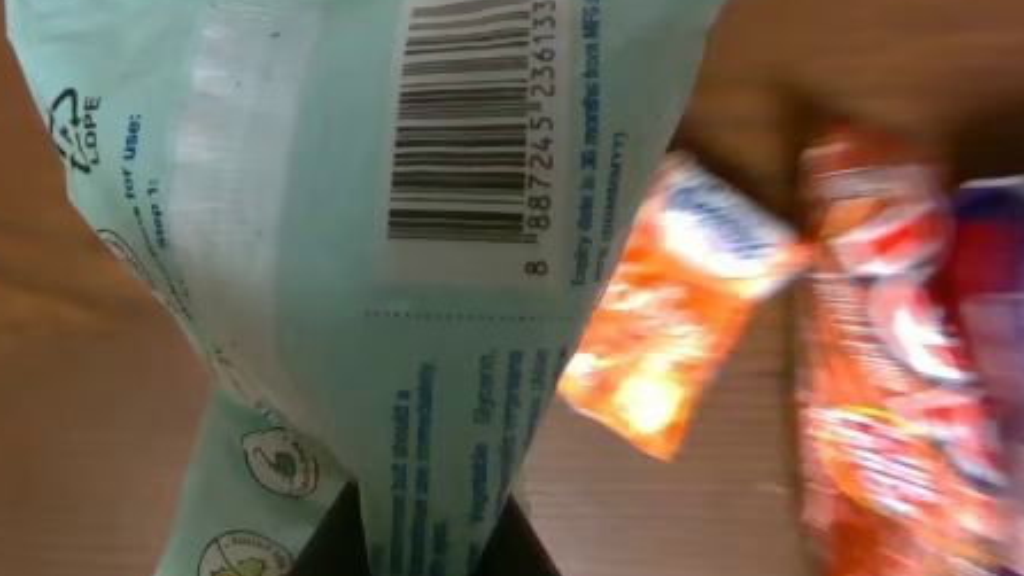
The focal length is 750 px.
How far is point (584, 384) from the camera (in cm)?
20.8
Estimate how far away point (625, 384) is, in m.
0.206
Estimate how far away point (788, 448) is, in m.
0.237
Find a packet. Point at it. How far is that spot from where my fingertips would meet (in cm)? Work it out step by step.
Where the fingertips would meet: at (408, 517), depth ≈ 9.5 cm
Packet: at (712, 253), depth ≈ 20.3 cm
Forward = object depth − fingertip depth = 20.3 − 9.5 = 10.8 cm
Right of the fingertips ≈ 8.2 cm
Down from the fingertips ≈ -3.4 cm
Distance = √(forward² + right² + down²) = √(10.8² + 8.2² + (-3.4)²) = 14.0 cm
